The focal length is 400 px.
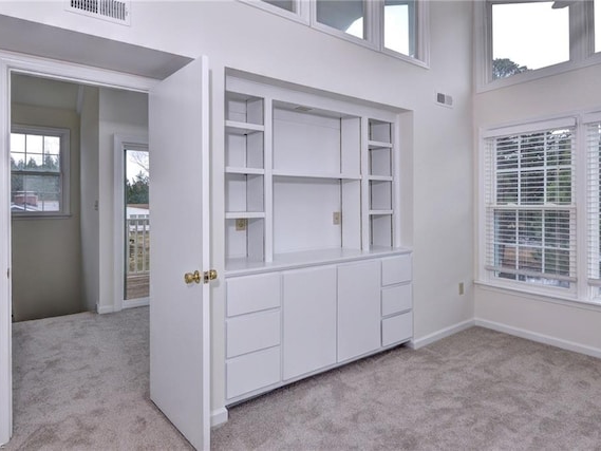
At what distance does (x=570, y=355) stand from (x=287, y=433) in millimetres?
2566

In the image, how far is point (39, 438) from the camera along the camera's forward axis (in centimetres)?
217

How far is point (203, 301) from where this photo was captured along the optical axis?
1.98m

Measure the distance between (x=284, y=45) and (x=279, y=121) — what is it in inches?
25.4

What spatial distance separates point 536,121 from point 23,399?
14.9 ft

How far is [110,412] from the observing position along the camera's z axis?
245 cm

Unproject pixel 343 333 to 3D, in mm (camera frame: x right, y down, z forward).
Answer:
(328, 813, 3011)

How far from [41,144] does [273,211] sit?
4460 mm

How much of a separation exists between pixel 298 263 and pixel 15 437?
1.84 m

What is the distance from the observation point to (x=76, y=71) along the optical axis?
7.23 ft

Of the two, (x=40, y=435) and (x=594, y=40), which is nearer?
(x=40, y=435)

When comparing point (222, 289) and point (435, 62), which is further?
point (435, 62)

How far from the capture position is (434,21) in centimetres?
365

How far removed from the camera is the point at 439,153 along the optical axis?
3741mm

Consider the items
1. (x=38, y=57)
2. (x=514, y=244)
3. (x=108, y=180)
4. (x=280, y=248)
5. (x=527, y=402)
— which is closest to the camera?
(x=38, y=57)

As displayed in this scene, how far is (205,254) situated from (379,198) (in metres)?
2.15

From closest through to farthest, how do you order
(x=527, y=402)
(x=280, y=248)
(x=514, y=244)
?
(x=527, y=402) → (x=280, y=248) → (x=514, y=244)

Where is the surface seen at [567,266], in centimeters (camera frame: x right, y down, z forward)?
(235, 36, 347)

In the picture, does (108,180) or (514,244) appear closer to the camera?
(514,244)

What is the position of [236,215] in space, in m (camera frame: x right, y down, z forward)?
(-0.42, -0.06, 2.59)

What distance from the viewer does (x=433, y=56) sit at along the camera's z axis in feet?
12.0

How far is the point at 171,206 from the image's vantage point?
2.25m

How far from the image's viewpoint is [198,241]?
2010mm
